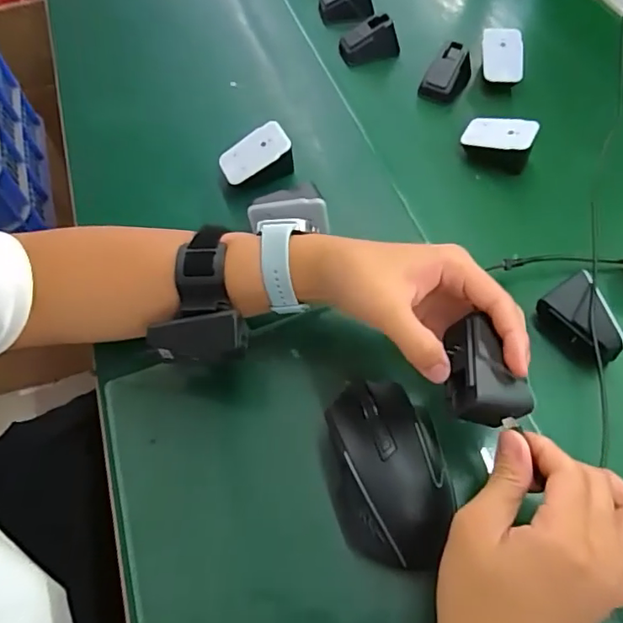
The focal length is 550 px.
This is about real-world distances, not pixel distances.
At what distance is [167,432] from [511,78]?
498mm

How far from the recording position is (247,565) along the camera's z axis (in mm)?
392

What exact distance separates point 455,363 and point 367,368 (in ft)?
0.330

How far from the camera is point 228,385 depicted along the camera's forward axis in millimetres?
442

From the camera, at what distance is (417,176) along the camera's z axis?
2.038 feet

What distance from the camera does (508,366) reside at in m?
0.318

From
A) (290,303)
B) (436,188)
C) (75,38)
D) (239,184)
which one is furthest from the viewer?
(75,38)

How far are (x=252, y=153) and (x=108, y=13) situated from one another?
38.3 cm

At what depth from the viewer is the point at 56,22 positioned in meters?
0.710

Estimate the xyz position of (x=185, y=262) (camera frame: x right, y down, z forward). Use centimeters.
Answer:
(-8.8, -3.6, 38.9)

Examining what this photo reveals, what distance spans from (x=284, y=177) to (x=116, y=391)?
0.824 feet

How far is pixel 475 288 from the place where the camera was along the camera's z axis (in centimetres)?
33.4

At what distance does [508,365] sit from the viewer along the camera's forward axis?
1.044 feet

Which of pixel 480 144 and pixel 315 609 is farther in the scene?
pixel 480 144

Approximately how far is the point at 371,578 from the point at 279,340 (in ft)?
0.594

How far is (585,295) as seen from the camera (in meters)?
0.407

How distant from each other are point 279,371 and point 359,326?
73 millimetres

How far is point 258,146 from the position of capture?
0.514 metres

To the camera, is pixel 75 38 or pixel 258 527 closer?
pixel 258 527

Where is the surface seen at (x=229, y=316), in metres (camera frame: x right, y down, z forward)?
(-0.056, 0.002, 0.382)

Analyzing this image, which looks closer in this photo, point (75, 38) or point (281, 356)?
point (281, 356)

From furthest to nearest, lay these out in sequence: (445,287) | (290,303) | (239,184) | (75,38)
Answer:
1. (75,38)
2. (239,184)
3. (290,303)
4. (445,287)

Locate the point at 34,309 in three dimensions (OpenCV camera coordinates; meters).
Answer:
(-0.200, -0.003, 0.405)
